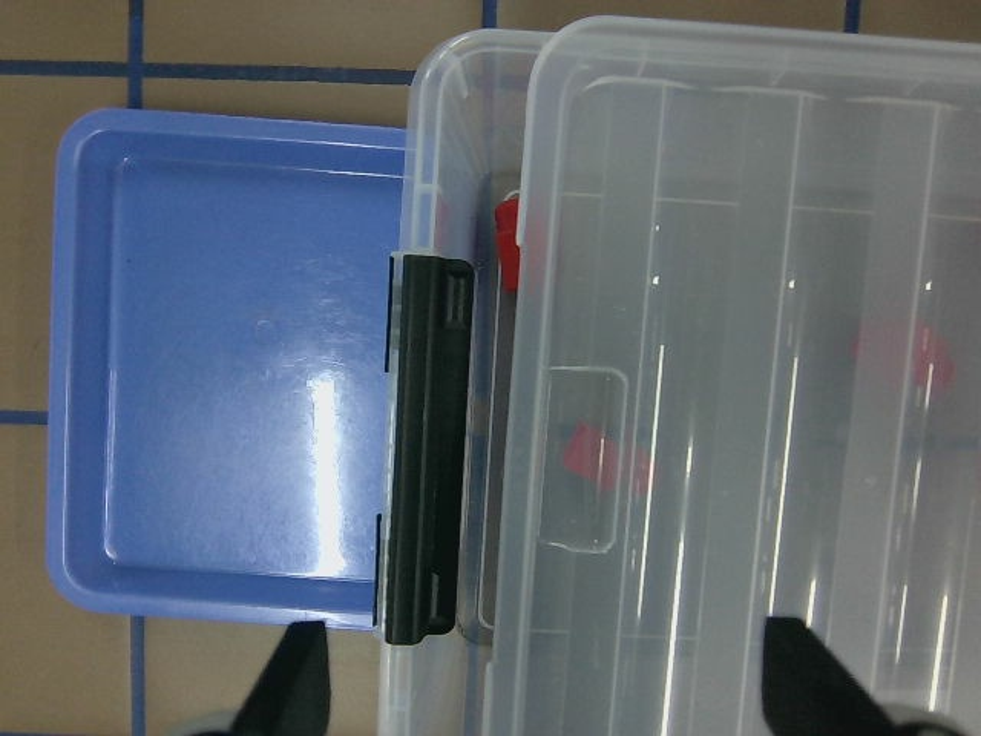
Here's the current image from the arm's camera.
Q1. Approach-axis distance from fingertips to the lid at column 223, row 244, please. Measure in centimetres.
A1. 34 cm

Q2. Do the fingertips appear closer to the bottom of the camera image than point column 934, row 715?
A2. No

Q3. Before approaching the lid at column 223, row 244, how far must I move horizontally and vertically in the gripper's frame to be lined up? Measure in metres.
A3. Left 0.20 m, then up 0.11 m

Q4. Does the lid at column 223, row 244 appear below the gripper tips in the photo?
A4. No

